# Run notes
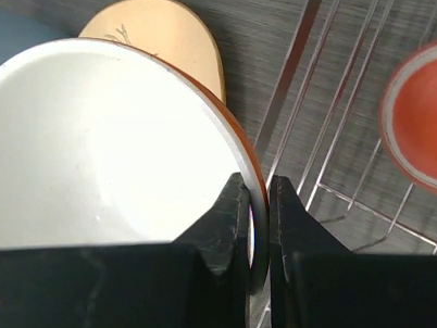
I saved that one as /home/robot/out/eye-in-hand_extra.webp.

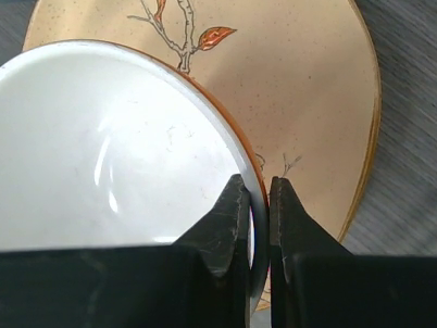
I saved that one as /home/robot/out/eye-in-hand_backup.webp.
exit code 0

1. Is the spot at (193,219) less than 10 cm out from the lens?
No.
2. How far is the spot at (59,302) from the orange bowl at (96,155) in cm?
About 15.5 cm.
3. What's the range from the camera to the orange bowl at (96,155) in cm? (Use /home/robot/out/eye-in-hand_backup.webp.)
About 18.4 cm.
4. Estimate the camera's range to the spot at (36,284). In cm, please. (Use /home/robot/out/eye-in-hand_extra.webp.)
About 3.5 cm.
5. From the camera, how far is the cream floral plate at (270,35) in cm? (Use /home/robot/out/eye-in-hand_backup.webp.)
About 19.7 cm.
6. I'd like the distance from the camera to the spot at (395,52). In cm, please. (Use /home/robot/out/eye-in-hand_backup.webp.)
About 18.5 cm.
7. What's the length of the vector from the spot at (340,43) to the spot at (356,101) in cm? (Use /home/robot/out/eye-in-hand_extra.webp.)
About 4.4 cm.
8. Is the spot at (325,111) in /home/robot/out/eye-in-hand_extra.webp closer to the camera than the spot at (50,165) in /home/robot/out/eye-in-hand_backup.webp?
No.
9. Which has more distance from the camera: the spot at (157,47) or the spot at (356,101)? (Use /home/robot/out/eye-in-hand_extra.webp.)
The spot at (157,47).
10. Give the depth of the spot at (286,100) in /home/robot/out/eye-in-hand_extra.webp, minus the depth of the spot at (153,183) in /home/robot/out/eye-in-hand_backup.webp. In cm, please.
14.4 cm.
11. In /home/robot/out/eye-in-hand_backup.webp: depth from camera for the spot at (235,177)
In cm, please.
About 13.5 cm.
